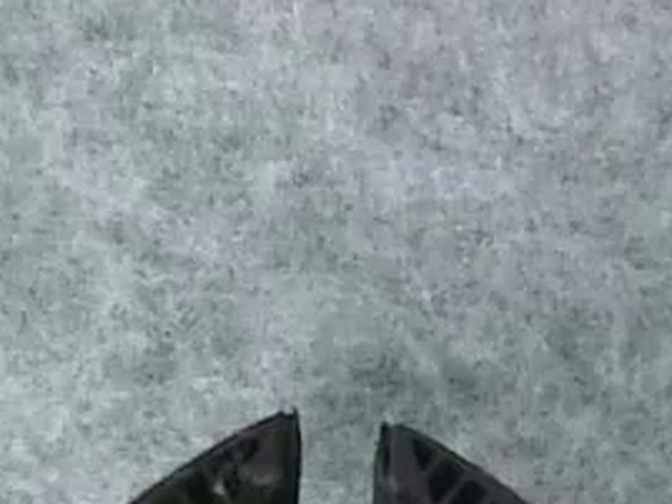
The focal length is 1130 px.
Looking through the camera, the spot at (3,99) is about 15.3 cm away.
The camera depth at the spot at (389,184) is 14.9 cm.
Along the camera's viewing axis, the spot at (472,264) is 14.6 cm out.
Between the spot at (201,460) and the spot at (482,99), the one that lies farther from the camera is the spot at (482,99).
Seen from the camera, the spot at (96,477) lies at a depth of 14.4 cm.
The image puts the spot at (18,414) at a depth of 14.6 cm.
